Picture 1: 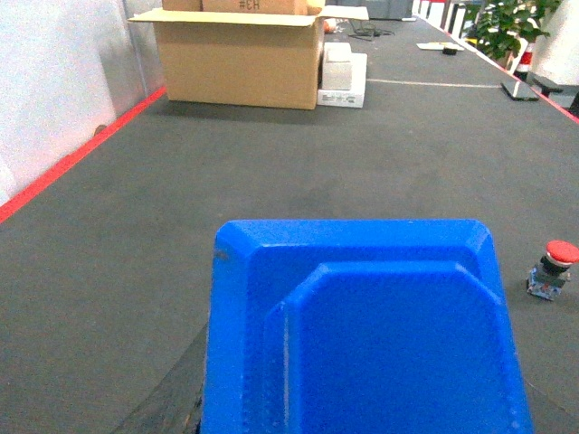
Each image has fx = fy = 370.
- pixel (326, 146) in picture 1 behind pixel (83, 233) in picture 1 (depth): 29cm.
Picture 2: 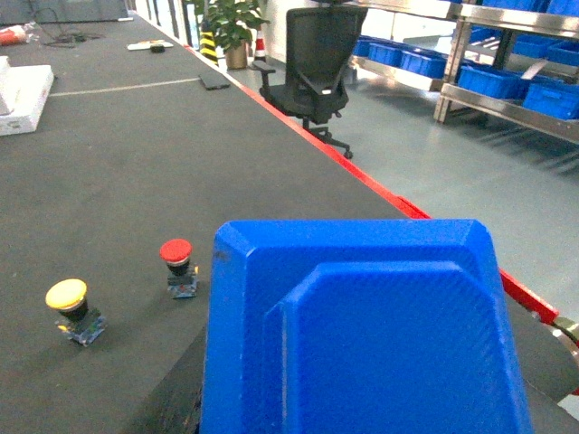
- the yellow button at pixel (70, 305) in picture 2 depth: 39cm.
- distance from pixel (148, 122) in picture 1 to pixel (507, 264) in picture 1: 93cm.
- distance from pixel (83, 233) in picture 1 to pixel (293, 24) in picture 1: 64cm.
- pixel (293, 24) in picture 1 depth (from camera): 84cm.
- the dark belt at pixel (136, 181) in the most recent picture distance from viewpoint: 76cm.
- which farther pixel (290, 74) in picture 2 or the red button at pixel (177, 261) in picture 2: Pixel (290, 74) in picture 2.
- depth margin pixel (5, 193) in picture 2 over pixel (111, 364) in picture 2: 30cm.
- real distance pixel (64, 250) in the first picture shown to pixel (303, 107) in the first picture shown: 76cm.
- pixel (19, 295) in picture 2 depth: 50cm.
